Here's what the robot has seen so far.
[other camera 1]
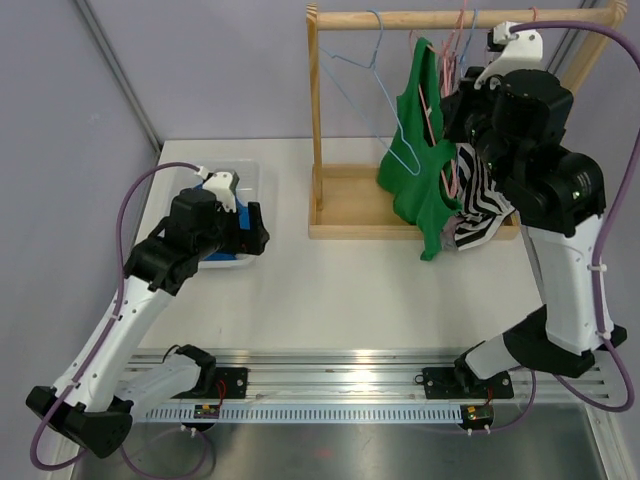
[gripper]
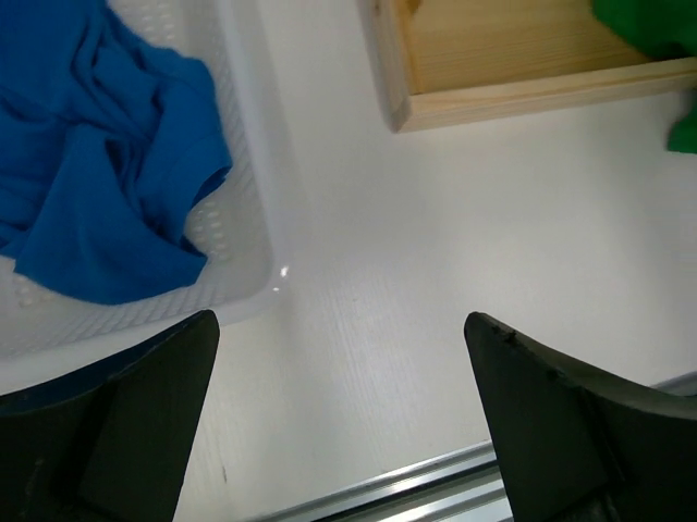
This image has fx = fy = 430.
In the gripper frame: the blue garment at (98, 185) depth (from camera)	301mm
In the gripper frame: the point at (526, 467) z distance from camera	100mm
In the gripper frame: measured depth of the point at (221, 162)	309mm
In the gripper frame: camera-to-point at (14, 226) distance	316mm
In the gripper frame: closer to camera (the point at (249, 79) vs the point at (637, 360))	the point at (249, 79)
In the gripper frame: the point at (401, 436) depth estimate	391mm
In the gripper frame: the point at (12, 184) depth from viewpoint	305mm
